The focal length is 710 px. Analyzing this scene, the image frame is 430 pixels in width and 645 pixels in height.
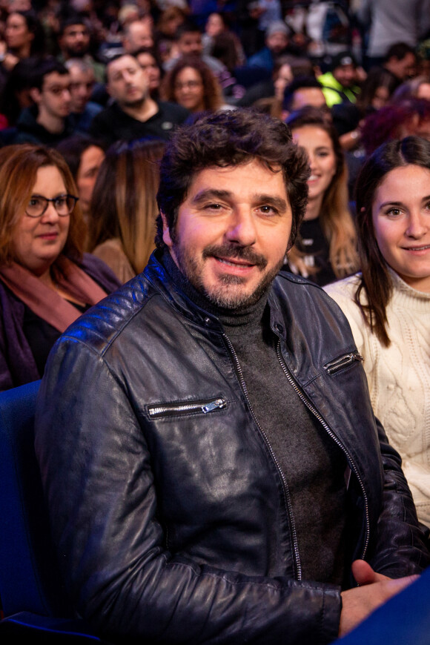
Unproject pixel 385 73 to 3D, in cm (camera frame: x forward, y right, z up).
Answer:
(667, 161, 236)

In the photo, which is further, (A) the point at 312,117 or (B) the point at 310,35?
(B) the point at 310,35

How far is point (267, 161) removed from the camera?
5.09 ft

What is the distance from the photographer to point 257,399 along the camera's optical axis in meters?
1.55

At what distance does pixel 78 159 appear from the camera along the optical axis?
398 cm

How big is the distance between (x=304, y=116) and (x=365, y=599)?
9.74ft

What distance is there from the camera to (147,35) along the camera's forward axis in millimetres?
7684

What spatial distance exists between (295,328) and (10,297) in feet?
3.89

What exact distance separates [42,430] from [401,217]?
1297mm

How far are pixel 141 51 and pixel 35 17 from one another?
1.76 m

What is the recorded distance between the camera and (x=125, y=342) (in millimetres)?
1416

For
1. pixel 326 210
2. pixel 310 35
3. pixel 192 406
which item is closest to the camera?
pixel 192 406

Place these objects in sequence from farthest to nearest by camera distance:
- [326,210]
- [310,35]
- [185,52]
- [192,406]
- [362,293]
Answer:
[310,35] > [185,52] > [326,210] > [362,293] > [192,406]

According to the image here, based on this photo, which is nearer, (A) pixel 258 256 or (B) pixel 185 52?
(A) pixel 258 256

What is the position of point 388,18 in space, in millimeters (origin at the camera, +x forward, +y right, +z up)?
(8250, 2022, 3555)

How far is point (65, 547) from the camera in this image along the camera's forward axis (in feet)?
4.26

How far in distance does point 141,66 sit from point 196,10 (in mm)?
4970

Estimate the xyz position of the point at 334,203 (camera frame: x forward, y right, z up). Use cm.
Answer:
(374, 63, 63)

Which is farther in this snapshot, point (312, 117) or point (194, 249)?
point (312, 117)

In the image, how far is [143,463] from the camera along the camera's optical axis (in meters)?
1.35

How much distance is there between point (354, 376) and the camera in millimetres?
1732

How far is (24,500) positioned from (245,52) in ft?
31.7

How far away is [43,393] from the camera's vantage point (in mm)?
1372
